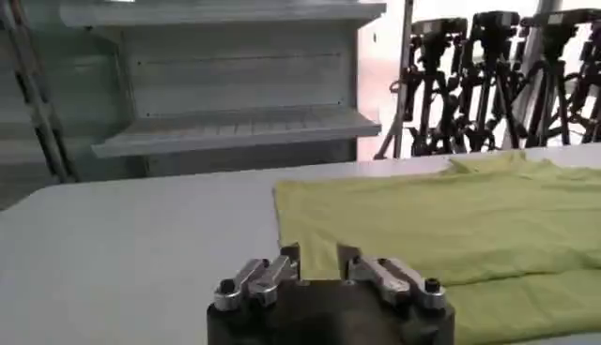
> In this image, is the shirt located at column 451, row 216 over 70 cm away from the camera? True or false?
False
